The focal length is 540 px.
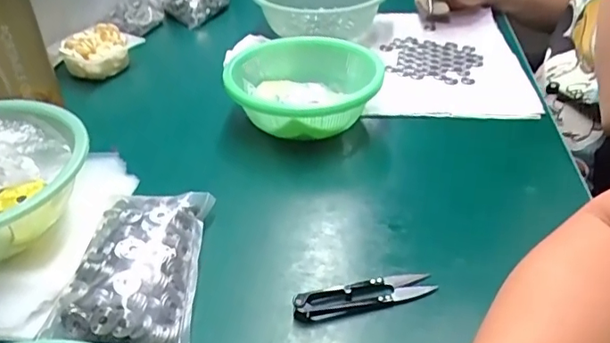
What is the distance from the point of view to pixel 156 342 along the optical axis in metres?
0.35

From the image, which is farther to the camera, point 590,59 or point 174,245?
point 590,59

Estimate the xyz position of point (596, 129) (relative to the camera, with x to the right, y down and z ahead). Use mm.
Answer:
(357, -51, 660)

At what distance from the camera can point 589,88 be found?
65.9 centimetres

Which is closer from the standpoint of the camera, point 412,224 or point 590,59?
point 412,224

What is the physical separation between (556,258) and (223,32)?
693mm

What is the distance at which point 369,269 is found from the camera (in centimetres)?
41.4

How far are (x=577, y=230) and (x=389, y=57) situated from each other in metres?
0.45

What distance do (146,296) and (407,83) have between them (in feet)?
1.43

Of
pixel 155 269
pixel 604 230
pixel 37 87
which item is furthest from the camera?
pixel 37 87

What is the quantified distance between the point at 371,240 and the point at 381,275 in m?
0.04

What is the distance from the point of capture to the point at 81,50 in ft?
2.26

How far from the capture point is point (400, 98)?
2.359 feet

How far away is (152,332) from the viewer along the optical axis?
35.5 centimetres

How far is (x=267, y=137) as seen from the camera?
0.56 metres

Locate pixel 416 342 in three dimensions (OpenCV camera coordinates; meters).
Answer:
(0.075, 0.114, 0.361)

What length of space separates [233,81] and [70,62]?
0.872ft

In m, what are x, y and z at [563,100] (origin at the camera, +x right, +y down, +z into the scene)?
(0.337, -0.093, 0.703)

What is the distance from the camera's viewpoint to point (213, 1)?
0.86m

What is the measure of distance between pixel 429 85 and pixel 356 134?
0.506ft

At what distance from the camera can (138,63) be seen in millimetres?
759

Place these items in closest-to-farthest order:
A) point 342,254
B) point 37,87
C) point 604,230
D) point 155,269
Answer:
point 604,230
point 155,269
point 342,254
point 37,87

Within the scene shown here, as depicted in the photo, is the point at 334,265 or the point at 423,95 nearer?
the point at 334,265
